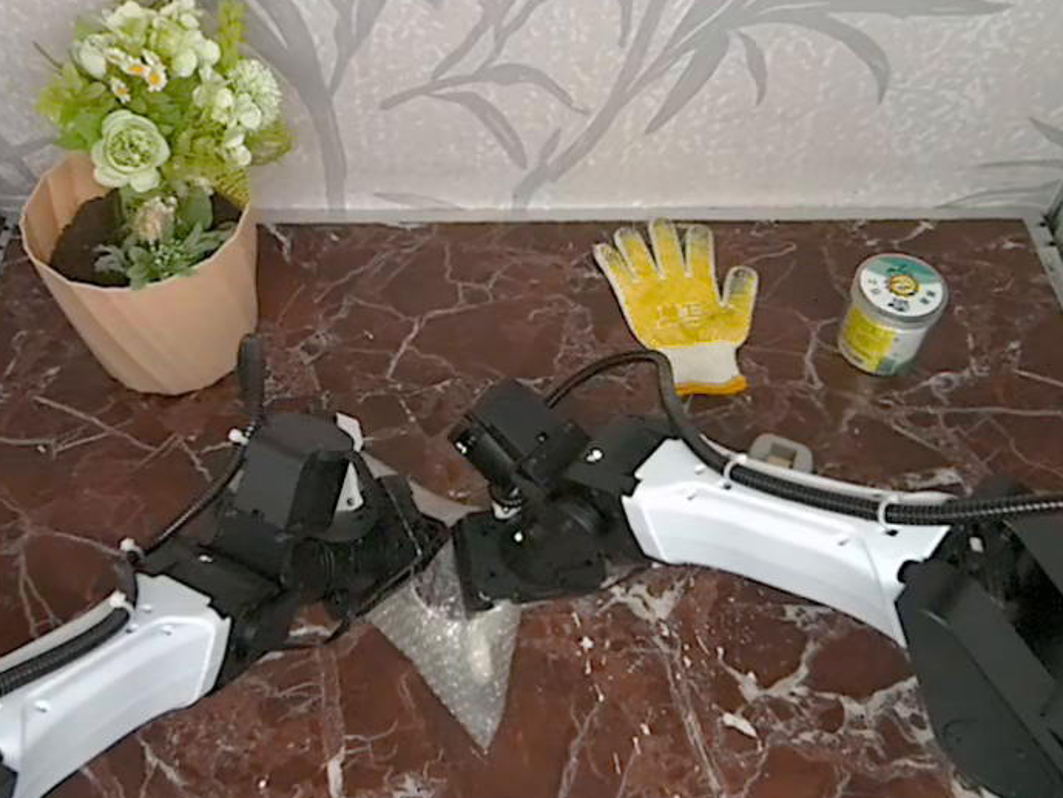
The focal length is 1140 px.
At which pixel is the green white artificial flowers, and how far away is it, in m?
(159, 87), 0.917 m
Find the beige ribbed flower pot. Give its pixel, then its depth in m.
(184, 337), 0.983 m
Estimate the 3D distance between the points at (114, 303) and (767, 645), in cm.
60.5
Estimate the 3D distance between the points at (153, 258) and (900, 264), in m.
0.68
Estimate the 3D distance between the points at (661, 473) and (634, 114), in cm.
60.9
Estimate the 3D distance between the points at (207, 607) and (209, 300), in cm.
40.0
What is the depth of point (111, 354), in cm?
100.9
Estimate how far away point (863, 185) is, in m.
1.25
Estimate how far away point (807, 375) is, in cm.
110.4
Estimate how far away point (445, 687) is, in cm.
84.1
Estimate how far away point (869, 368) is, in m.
1.09
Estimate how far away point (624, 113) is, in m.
1.18
